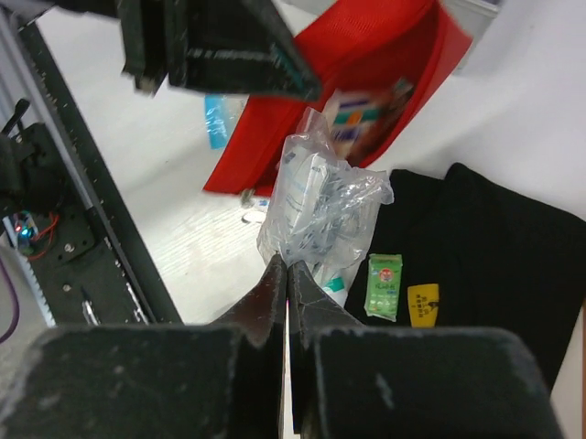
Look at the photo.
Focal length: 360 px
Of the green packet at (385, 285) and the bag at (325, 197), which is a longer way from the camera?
the green packet
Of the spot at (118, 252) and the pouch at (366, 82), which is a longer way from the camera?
the spot at (118, 252)
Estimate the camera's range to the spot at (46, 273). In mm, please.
476 millimetres
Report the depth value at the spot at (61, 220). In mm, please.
475 millimetres
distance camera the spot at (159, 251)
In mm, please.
465 millimetres
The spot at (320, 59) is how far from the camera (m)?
0.200 metres
